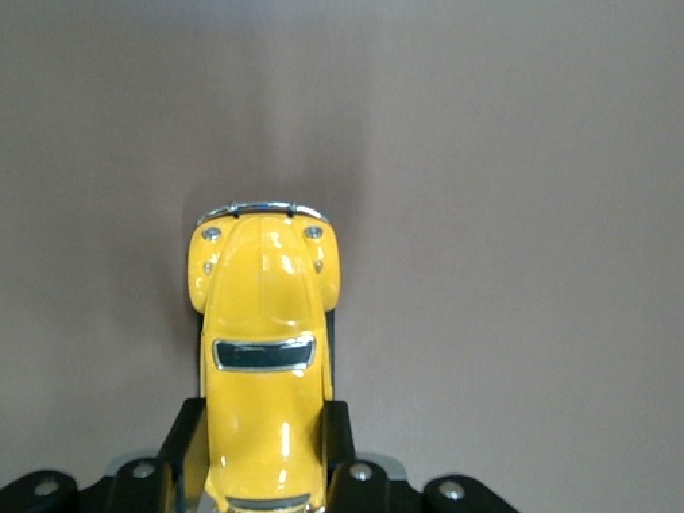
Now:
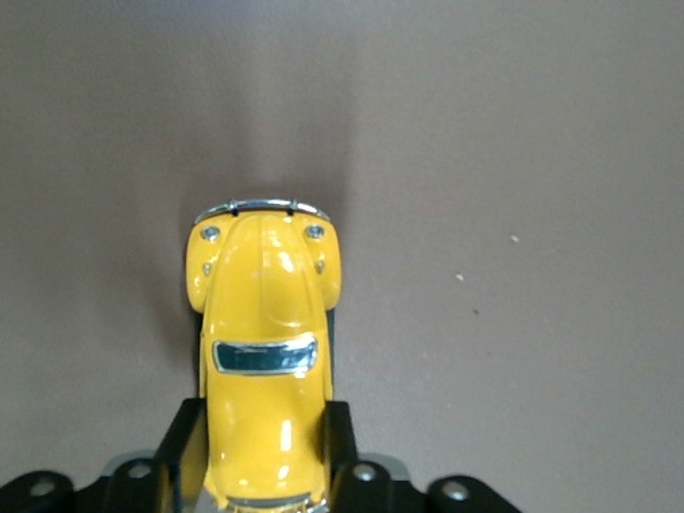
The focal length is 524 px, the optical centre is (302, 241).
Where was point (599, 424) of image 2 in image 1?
out of view
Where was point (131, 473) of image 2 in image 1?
on the gripper
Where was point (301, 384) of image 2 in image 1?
moved
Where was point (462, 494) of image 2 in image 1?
on the gripper
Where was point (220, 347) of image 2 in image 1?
moved
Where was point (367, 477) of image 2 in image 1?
on the gripper
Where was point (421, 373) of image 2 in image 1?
out of view
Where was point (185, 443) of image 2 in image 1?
on the gripper
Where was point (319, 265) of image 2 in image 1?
moved
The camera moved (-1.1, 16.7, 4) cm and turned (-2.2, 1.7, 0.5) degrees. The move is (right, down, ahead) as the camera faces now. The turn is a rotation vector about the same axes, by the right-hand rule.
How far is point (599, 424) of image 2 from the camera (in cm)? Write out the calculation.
In image 1: out of view, so can't triangulate
Depth ~ 19.7 cm
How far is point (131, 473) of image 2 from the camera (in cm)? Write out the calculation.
In image 1: it moves with the camera, so can't triangulate
Depth ~ 11.5 cm
